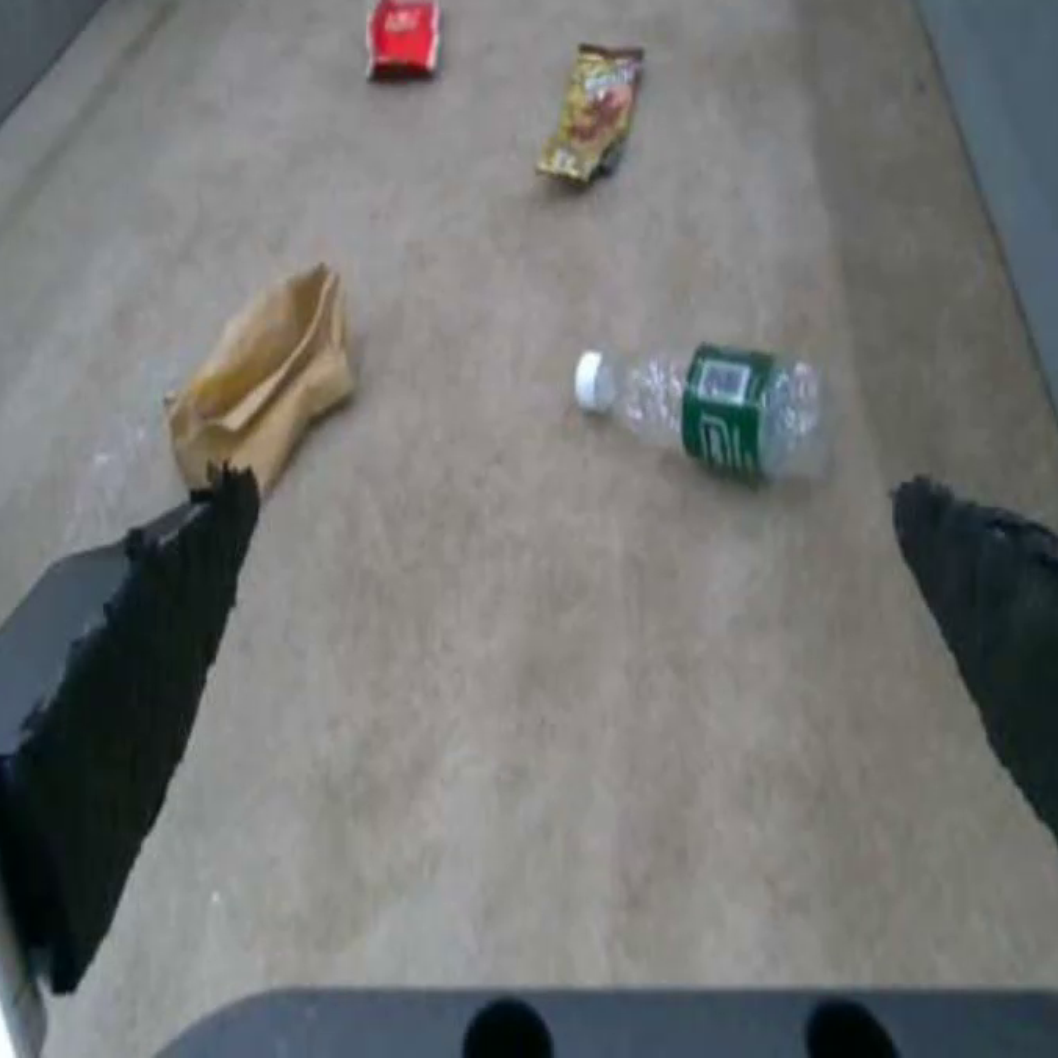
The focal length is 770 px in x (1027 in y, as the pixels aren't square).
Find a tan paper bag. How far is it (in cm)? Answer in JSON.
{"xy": [274, 374], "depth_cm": 61.0}
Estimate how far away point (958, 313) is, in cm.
57.3
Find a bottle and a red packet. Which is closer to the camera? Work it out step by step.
Bottle: pixel (744, 410), depth ≈ 47.9 cm
Red packet: pixel (404, 22), depth ≈ 96.9 cm
Depths: 47.9 < 96.9
Answer: bottle
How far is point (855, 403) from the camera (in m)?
0.55
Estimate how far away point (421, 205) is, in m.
0.79
